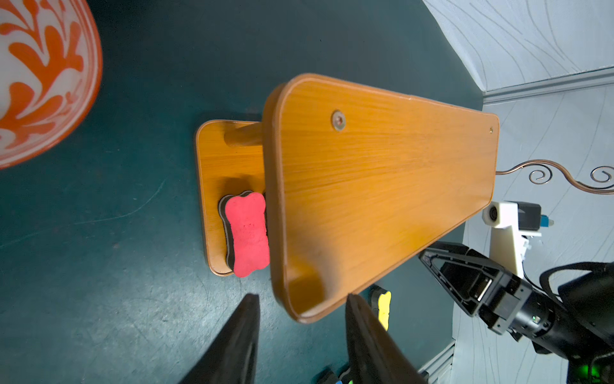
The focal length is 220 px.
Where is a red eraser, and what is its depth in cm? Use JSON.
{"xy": [244, 210], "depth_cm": 19.2}
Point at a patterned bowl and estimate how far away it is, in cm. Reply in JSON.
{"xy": [50, 40], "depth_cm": 11.7}
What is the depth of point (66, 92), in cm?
11.3
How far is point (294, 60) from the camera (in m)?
0.24
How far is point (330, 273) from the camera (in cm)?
9.0
